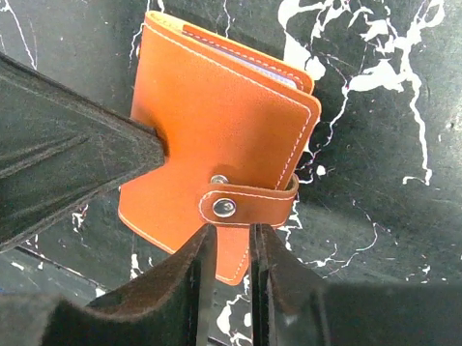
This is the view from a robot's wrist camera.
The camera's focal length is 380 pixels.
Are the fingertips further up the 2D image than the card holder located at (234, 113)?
No.
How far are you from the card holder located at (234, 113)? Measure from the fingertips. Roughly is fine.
About 5 cm from the card holder located at (234, 113).
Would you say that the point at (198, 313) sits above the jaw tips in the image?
No.
